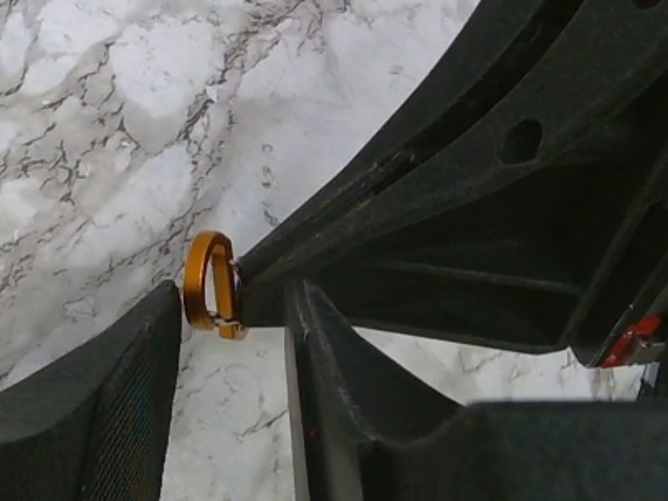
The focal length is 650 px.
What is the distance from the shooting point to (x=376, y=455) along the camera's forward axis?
0.04 meters

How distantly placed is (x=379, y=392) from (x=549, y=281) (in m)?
0.08

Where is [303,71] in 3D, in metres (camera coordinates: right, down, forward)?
(-0.016, -0.095, 0.340)

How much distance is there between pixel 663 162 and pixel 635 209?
12 millimetres

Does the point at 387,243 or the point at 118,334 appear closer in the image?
the point at 118,334

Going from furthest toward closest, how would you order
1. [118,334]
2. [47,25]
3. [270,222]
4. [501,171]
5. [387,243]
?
[270,222]
[47,25]
[387,243]
[501,171]
[118,334]

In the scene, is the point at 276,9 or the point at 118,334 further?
the point at 276,9

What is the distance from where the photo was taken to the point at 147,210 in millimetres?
258

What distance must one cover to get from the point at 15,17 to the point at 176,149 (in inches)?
3.31

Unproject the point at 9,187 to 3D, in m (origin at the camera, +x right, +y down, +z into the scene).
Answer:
(-0.118, -0.023, 0.224)

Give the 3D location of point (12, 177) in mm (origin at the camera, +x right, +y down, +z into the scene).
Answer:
(-118, -27, 226)

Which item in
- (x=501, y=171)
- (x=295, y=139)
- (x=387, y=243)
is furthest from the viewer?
(x=295, y=139)

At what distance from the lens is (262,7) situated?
0.34m

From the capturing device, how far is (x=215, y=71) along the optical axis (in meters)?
0.30

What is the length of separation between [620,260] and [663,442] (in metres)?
0.12

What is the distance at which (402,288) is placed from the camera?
163 millimetres

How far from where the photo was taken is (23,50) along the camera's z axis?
0.797ft

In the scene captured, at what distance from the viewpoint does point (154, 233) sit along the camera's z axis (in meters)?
0.26

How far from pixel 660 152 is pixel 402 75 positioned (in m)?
0.29

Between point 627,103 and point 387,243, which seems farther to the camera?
point 387,243

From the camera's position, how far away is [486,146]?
5.06 inches

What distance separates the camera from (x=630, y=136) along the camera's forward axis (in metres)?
0.12

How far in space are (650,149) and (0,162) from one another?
207mm
